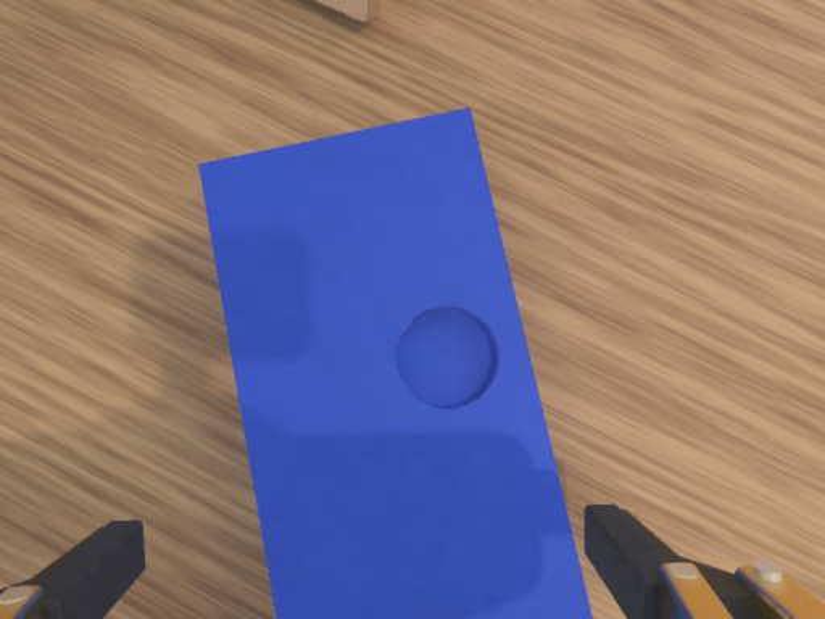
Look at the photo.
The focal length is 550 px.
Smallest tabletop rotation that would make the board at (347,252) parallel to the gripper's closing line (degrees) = 80
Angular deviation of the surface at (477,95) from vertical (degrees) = 90
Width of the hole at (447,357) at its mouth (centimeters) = 3.0
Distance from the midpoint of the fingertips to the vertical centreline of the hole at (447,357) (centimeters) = 4.8
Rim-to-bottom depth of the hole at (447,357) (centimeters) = 0.6
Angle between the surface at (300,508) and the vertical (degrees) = 90
